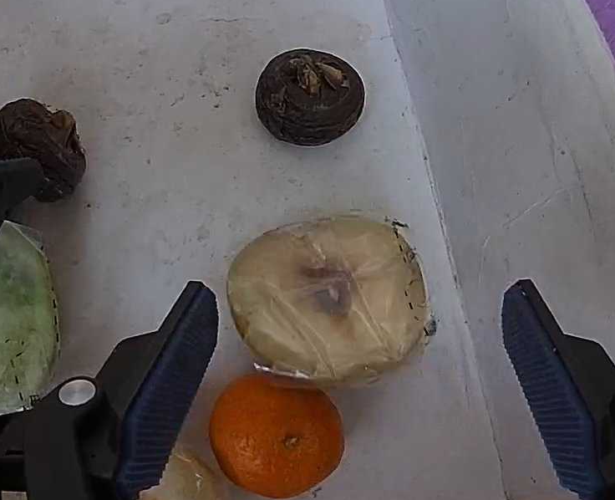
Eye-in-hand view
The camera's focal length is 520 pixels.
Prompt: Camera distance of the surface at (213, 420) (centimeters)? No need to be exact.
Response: Roughly 15 cm

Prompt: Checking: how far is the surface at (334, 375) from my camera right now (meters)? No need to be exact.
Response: Roughly 0.15 m

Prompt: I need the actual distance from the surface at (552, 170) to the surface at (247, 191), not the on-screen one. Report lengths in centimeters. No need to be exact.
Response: Roughly 11 cm

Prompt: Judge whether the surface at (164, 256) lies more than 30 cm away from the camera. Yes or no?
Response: No

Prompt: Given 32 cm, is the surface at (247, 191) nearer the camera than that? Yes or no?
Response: Yes

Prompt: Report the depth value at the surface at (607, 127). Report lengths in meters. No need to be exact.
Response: Roughly 0.11 m

